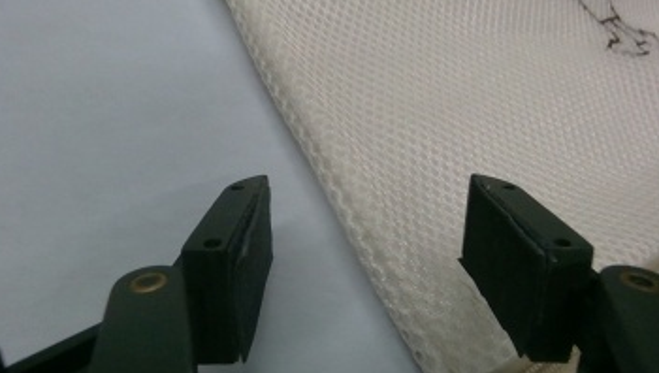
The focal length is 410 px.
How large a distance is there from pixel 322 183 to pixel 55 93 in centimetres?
9.8

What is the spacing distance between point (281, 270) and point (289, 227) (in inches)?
0.55

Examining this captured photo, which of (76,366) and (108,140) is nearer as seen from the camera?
(76,366)

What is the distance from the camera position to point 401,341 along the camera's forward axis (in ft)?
0.357

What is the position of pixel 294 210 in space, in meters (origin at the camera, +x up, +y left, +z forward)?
(-0.007, 0.011, 0.126)

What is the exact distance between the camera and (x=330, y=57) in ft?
0.558

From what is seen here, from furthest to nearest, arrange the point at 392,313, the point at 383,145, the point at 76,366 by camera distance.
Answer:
the point at 383,145 → the point at 392,313 → the point at 76,366

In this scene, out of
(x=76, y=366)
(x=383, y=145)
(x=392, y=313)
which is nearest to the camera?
(x=76, y=366)

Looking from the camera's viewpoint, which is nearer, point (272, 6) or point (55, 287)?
point (55, 287)

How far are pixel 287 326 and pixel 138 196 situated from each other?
0.204ft

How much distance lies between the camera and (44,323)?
0.355ft

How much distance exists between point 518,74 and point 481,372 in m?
0.140

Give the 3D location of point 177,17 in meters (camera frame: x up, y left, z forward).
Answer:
(0.070, 0.063, 0.168)

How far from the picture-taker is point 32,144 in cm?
13.0

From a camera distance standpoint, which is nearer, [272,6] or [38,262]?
[38,262]

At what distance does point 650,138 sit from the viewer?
19.1 cm

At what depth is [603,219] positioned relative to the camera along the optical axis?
0.168m

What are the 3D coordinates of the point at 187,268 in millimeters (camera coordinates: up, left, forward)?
(-14, 25, 71)

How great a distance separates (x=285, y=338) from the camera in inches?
4.75

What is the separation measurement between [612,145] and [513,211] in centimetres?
13.9

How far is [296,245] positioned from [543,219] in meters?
0.065

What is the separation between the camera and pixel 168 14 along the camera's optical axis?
0.551 ft

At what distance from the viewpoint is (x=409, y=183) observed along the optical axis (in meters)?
0.147
